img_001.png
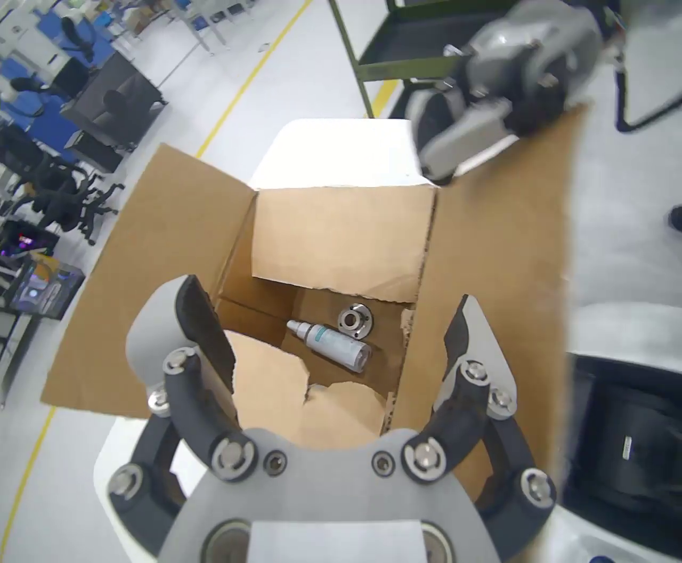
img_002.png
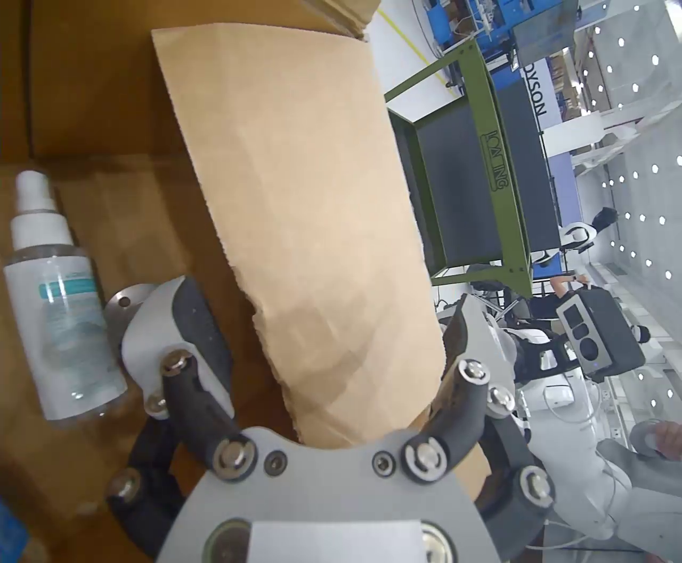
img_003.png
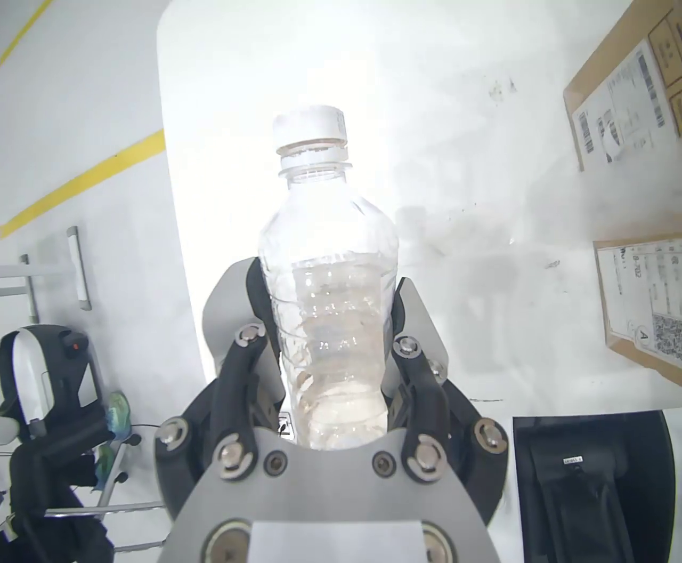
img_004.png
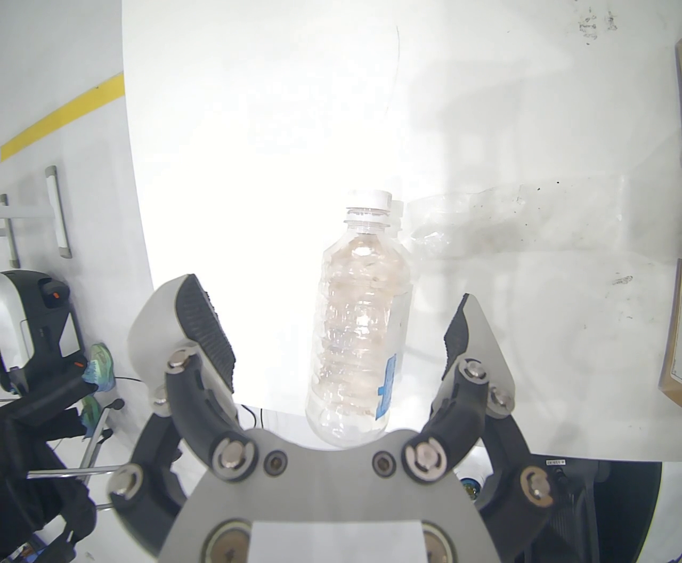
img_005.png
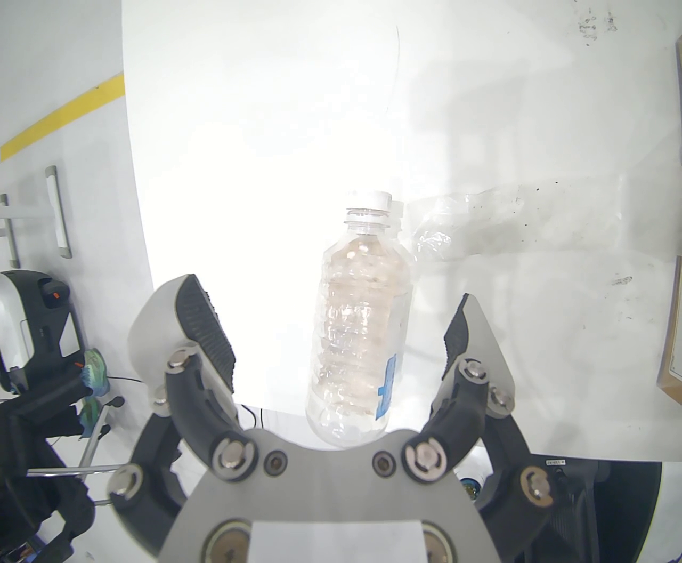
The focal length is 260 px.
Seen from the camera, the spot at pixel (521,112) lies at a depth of 158 mm.
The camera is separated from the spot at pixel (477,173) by 174 mm.
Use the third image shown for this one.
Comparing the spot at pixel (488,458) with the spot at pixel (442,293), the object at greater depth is the spot at pixel (442,293).
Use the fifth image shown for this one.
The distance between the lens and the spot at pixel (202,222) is 252 mm.
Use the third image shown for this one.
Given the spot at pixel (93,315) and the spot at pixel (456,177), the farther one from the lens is the spot at pixel (93,315).
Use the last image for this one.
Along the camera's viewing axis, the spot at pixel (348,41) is 180 mm out.
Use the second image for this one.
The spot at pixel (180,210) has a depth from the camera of 218 mm.
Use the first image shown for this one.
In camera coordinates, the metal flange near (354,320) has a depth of 383 mm.
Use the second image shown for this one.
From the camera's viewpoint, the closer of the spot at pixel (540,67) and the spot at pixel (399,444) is the spot at pixel (399,444).
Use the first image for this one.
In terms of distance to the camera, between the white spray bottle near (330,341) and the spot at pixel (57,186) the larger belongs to the spot at pixel (57,186).
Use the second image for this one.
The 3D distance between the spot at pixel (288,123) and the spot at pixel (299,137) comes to 9 mm.
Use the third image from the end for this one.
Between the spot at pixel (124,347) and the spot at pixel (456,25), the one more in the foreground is the spot at pixel (456,25).
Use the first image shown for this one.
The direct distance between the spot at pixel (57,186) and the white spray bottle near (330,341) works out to 3171 mm.
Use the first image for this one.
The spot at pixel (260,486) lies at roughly 56 mm from the camera.
